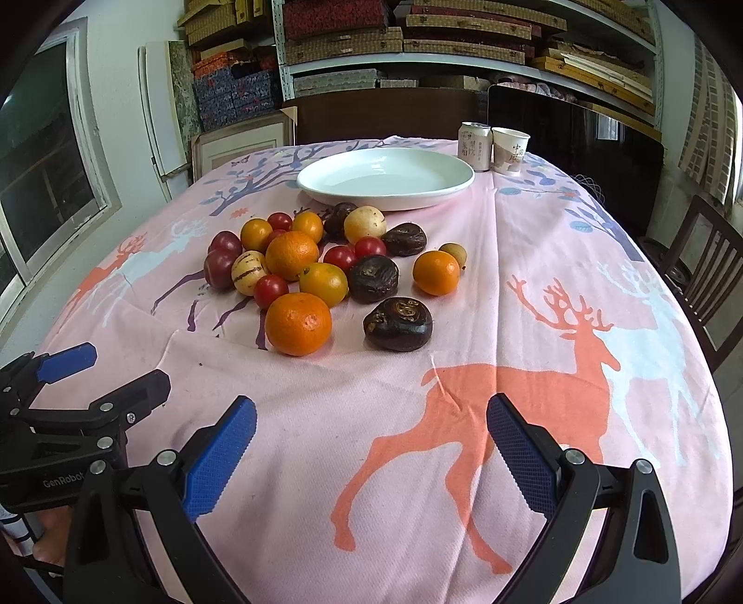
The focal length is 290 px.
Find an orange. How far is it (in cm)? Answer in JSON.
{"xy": [297, 319], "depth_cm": 17.4}
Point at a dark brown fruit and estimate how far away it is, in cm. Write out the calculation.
Location: (400, 324)
Endpoints: (363, 324), (432, 324)
Size in the image = 432 - 363 = 69 px
True size ≈ 4.5 cm
Depth = focal length × true size / size in the image = 290 × 4.5 / 69 = 18.9 cm
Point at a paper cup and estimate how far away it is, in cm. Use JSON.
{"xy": [509, 143], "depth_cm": 39.0}
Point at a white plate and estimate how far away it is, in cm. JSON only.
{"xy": [390, 179], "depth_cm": 41.7}
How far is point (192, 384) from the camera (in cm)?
17.6
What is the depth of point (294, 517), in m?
0.115
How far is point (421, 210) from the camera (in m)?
0.336
